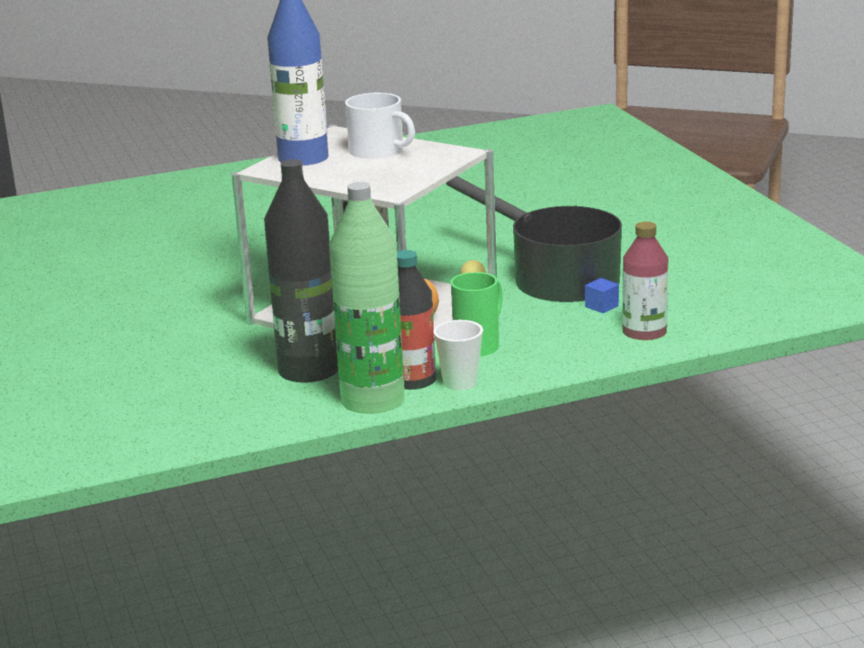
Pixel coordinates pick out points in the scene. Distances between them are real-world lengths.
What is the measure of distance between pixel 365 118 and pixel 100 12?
3752mm

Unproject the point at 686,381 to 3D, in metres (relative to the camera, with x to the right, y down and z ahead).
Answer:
(0.570, 0.128, 3.593)

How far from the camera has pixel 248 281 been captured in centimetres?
241.2

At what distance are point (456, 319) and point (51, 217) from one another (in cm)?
95.9

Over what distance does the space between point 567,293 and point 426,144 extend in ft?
1.031

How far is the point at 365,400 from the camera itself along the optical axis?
215.6 cm

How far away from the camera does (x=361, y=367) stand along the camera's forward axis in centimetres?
213.6

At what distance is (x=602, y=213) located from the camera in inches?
100.45

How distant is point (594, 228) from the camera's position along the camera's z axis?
2.572 meters

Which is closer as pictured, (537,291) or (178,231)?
(537,291)

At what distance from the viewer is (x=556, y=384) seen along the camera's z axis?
2.219 metres

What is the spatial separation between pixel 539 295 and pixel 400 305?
37.3 cm

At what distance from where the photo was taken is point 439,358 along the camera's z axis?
2.210m

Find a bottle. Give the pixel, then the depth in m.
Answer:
[366, 307], 2.098 m

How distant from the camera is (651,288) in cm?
229.8

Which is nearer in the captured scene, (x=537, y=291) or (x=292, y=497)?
(x=537, y=291)

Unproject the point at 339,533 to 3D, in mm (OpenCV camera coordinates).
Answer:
(-177, 402, 3082)

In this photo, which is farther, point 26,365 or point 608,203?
point 608,203
